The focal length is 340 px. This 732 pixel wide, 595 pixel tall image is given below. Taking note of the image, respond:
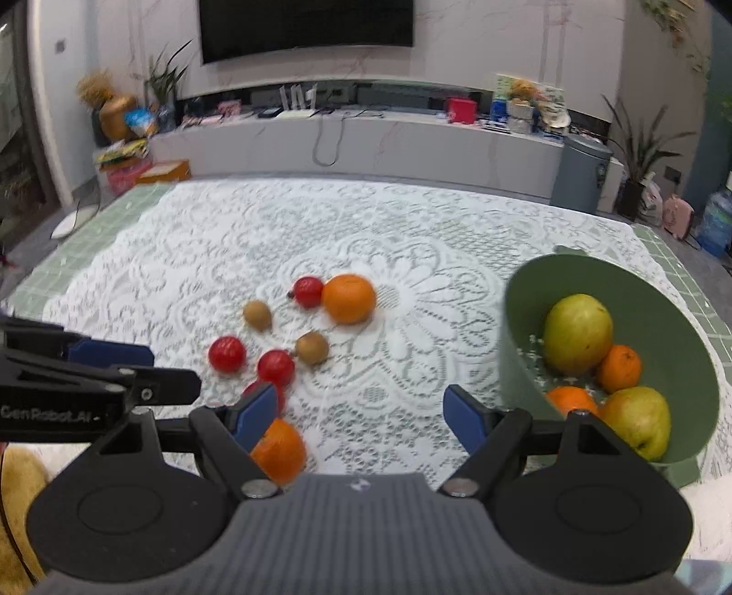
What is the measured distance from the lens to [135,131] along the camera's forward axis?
1.677 m

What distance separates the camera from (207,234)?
44.7 cm

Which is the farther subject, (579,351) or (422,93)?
(422,93)

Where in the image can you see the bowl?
(517, 338)

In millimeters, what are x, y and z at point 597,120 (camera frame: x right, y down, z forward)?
(1380, -1095, 1421)

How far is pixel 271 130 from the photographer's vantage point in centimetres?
159.9

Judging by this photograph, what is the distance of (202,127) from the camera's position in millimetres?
1635

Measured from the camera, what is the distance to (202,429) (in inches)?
3.03

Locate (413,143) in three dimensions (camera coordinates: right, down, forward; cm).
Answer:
(25.7, -81.4, 155.2)

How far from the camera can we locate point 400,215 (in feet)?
1.564

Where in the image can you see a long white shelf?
[366,137]

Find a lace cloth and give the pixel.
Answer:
(182, 256)

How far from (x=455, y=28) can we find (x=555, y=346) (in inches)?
72.22

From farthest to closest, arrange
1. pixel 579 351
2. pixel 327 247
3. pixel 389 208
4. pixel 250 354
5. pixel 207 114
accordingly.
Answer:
pixel 207 114, pixel 389 208, pixel 327 247, pixel 250 354, pixel 579 351

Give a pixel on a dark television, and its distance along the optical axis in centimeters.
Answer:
(306,27), 133.2 centimeters

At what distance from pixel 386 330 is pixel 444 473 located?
14.0cm

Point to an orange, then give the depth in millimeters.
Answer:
[279,450], 187 millimeters

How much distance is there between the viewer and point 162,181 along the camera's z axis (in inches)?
65.28

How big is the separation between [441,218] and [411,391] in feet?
0.979

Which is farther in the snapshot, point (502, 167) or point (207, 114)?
point (207, 114)

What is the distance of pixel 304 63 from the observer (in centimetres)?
153.9

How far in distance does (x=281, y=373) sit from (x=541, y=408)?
18.0 cm

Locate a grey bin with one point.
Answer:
(578, 174)
